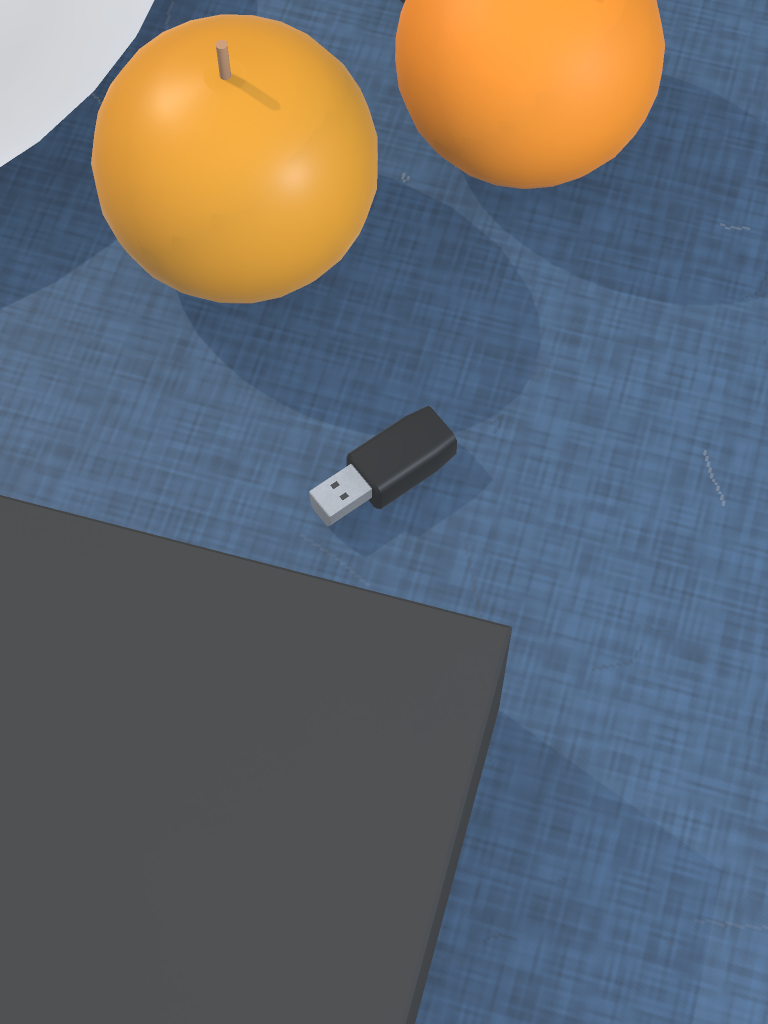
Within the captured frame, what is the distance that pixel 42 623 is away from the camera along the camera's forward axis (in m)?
0.352

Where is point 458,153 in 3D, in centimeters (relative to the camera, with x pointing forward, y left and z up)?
(42.7, -1.8, 8.5)

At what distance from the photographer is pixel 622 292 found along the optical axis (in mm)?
442

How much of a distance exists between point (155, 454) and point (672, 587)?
12.3 centimetres

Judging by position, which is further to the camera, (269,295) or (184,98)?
(269,295)

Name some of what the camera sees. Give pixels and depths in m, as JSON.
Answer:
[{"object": "plug", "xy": [387, 465], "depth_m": 0.409}]

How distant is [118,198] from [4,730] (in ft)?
0.418

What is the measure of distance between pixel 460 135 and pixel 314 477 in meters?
0.087

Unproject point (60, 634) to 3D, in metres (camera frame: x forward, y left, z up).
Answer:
(0.351, 0.063, -0.024)

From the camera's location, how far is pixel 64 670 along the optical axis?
1.140 ft

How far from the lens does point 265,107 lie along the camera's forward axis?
1.286ft

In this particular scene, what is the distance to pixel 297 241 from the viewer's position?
0.402m

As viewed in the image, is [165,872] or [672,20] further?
[672,20]

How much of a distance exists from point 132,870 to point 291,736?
38 millimetres

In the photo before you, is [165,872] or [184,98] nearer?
[165,872]

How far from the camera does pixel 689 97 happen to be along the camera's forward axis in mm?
467

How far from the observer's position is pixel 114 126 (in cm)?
40.1

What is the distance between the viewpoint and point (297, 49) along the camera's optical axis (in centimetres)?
40.3
